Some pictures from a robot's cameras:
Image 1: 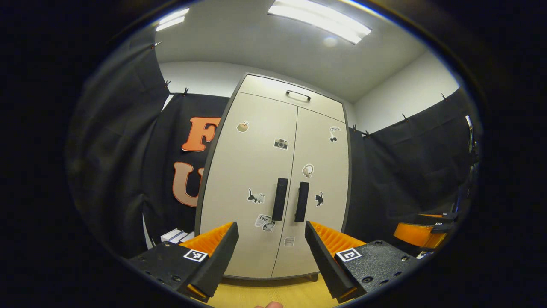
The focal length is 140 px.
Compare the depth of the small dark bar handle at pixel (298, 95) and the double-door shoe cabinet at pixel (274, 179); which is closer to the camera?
double-door shoe cabinet
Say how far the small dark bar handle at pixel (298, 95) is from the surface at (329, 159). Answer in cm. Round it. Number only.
36
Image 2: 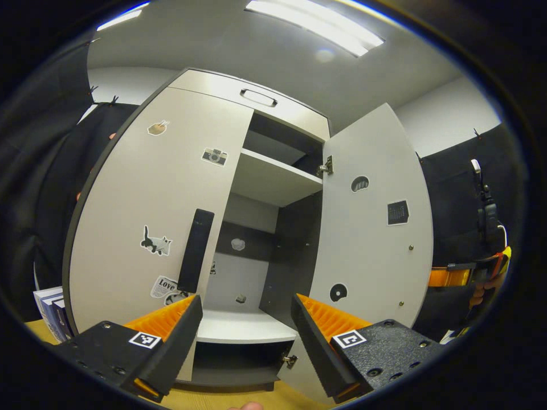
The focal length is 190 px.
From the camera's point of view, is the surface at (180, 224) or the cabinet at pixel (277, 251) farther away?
cabinet at pixel (277, 251)
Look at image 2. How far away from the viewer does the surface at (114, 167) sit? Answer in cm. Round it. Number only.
23
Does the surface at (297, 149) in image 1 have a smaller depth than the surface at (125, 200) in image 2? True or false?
False.
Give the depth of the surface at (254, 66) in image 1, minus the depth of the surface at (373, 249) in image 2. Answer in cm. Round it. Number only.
177
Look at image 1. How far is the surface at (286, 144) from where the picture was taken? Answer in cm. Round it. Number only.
46
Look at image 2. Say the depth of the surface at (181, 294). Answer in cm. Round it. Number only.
24
